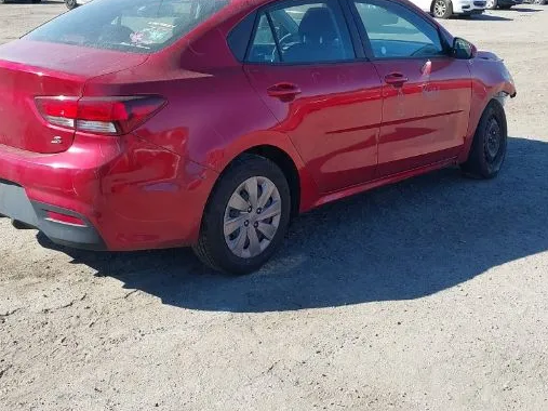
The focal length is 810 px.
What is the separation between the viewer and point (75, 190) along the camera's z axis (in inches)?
155

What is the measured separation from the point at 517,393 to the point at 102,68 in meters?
2.49

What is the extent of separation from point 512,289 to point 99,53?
2.64 meters

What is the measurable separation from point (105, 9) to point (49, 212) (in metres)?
1.60

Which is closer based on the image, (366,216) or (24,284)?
(24,284)

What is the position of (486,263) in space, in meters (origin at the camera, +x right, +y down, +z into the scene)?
(1.30, 0.35, 5.01)

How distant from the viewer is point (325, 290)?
4.53 m

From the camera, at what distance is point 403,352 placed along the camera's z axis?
12.8ft

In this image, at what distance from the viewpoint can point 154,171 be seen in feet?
13.3

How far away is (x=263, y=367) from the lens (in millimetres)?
3718

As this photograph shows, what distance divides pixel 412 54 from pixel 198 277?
232 cm

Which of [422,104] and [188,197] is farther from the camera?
[422,104]

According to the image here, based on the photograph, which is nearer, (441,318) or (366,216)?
(441,318)

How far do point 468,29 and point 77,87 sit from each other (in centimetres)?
2030

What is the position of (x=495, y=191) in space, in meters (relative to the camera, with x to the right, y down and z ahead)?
(1.77, -0.11, 6.53)

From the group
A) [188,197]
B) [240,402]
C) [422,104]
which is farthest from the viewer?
[422,104]

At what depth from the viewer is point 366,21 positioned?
17.7ft

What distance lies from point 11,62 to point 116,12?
91cm

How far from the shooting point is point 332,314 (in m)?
4.25

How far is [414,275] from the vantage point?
4778 mm

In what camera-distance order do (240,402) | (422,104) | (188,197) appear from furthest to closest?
1. (422,104)
2. (188,197)
3. (240,402)

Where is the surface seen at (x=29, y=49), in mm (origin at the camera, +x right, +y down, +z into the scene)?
(-1378, -881, 4502)

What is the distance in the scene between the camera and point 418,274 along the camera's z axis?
4.80m
